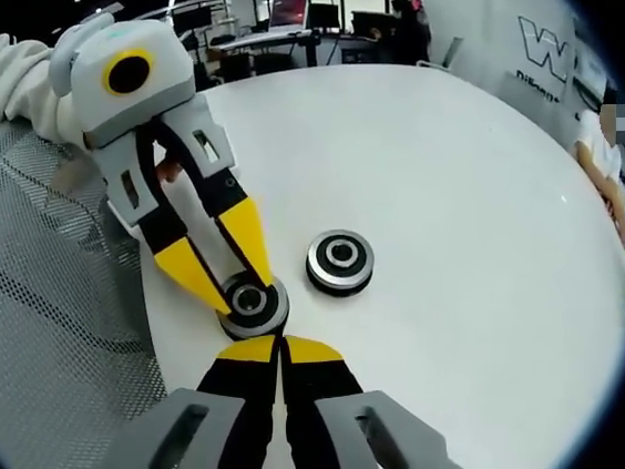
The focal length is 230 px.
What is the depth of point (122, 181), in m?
0.111
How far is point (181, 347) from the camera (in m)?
0.123
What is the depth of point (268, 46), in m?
0.532
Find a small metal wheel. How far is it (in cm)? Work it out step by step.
Position in the image: (340, 257)
Opposite edges: (306, 263), (374, 263)
Apparent size = 374 - 306 = 68 px
Real size ≈ 4.2 cm
Distance from the camera = focal length · real size / apparent size = 230 · 4.2 / 68 = 14.2 cm
